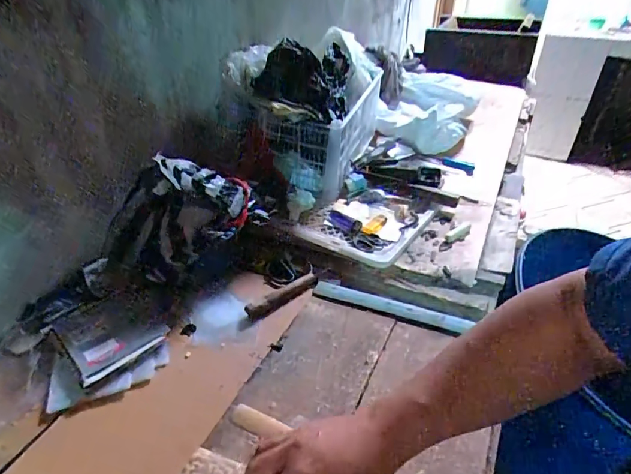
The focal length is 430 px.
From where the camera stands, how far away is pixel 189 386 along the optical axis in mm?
641

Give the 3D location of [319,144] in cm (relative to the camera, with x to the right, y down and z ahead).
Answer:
(0.9, -20.7, 96.2)

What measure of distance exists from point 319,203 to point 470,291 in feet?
1.308

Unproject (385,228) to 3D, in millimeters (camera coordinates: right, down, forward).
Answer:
(149, -19, 919)

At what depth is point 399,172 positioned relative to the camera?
3.581 feet

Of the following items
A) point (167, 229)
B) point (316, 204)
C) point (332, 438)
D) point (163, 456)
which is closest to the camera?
point (332, 438)

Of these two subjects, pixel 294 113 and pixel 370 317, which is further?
pixel 294 113

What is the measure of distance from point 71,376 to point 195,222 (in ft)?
1.011

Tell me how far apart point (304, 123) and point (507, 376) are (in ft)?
2.237

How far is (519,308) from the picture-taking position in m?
0.397

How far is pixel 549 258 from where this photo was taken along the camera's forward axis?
1041 millimetres

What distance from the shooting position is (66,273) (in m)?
0.764

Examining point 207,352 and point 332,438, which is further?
point 207,352

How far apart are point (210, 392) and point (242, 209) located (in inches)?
13.05

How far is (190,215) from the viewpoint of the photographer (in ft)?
2.535

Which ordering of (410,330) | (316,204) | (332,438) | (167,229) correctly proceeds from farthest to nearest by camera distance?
(316,204)
(167,229)
(410,330)
(332,438)

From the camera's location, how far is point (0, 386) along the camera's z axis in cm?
67.9

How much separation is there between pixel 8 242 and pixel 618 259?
82.9cm

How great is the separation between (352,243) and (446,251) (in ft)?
0.633

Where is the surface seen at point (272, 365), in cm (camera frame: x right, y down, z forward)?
(-6.0, 18.0, 60.3)

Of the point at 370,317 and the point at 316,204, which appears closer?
the point at 370,317

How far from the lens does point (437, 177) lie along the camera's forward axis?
1.105 m

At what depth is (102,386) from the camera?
62.6cm
